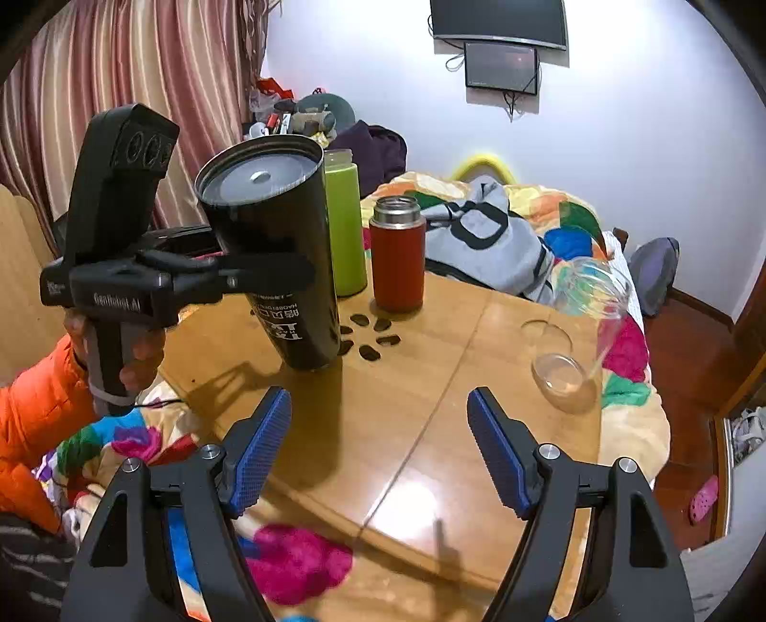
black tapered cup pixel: <275, 249>
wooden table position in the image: <431, 407>
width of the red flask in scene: 2.3 inches
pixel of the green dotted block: not found
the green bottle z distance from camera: 12.8 inches
